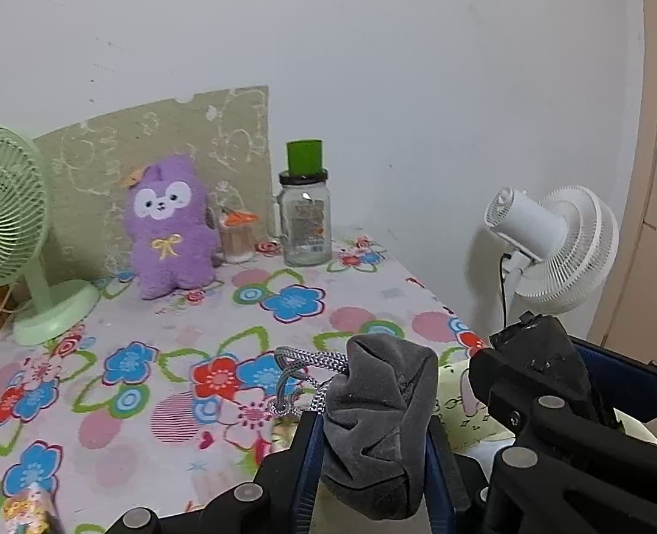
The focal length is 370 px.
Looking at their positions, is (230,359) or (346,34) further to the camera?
(346,34)

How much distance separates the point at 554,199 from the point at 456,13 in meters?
0.451

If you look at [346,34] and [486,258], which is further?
[486,258]

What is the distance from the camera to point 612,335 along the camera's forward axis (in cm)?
99.3

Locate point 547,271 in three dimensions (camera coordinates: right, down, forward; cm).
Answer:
(43.1, -0.3, 65.3)

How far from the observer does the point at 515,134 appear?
2.456 feet

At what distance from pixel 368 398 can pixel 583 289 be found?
2.176ft

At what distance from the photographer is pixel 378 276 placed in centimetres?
53.8

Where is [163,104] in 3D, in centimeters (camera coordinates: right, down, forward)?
(-27.8, -28.0, 54.2)

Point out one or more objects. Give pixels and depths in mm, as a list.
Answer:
- jar [306,218]: 543 mm
- purple plush [172,230]: 511 mm
- gray pouch [381,424]: 100 mm

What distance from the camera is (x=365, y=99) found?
0.640 metres

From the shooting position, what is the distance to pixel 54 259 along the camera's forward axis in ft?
1.857

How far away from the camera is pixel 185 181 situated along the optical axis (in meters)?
0.548

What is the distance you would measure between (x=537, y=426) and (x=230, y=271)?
1.806 feet

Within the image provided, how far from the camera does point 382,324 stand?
1.402 feet

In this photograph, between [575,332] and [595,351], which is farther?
[575,332]

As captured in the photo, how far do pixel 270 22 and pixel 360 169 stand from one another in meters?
0.327

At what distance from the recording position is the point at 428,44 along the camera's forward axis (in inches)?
24.36
